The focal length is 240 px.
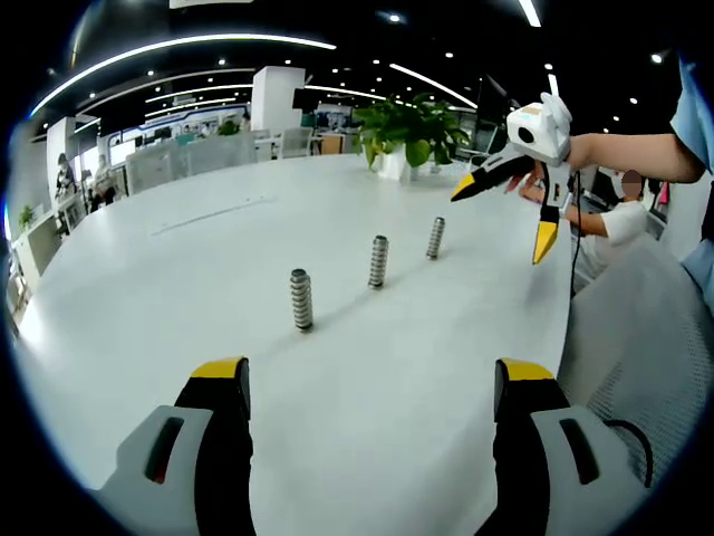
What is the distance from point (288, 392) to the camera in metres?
0.140

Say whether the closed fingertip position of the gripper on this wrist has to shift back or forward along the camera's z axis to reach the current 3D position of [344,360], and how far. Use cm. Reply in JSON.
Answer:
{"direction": "forward", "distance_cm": 5.5}

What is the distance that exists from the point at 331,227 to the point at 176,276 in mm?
247

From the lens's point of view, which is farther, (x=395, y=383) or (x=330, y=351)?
(x=330, y=351)

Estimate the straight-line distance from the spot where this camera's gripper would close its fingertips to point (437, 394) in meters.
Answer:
0.070

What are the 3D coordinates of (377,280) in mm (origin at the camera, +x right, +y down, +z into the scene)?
(11, 21, 247)

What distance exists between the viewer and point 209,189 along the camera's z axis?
56.1 centimetres

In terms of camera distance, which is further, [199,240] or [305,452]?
[199,240]

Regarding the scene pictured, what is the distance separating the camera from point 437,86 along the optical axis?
451.5 cm

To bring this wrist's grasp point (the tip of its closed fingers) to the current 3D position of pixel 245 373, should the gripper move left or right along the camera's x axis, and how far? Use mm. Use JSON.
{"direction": "left", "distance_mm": 60}

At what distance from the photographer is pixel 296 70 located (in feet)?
11.844

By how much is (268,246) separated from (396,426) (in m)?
0.272

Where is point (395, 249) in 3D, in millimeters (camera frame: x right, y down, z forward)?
(40, -15, 329)

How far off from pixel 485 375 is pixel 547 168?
24.8cm

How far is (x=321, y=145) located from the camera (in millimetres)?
3838

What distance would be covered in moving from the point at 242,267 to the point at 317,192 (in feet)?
1.081

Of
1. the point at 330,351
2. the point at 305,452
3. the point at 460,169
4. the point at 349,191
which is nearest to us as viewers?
the point at 305,452

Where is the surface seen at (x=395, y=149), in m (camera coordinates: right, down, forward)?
(0.087, -0.340, 0.663)

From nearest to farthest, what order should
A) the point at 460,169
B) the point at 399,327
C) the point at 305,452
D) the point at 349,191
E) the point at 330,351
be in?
the point at 305,452
the point at 330,351
the point at 399,327
the point at 349,191
the point at 460,169

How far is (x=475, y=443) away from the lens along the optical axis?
11.0 centimetres

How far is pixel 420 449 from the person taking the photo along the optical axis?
11.1cm

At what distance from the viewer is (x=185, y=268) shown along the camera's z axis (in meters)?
0.243

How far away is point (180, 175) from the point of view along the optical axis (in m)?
0.760

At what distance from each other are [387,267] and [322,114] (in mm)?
6243

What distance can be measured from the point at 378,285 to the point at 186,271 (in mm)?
243

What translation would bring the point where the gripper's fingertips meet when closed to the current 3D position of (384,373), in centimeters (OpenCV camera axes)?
(0.9, 2.6, 4.7)
